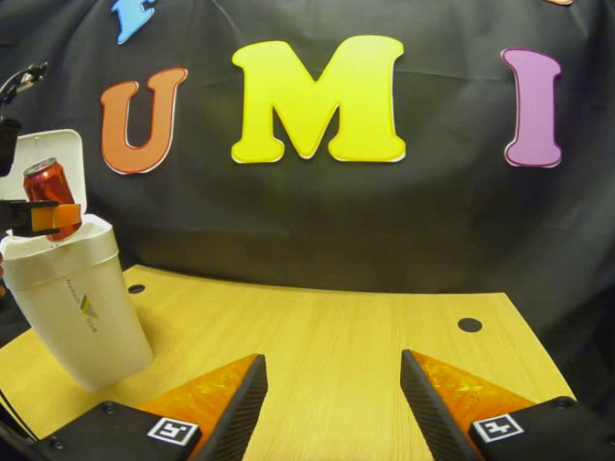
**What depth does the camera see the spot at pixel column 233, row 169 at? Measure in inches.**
Roughly 23.7 inches.

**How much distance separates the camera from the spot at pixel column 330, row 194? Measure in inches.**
22.6 inches from the camera.

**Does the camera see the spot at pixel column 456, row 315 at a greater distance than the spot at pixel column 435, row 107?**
Yes

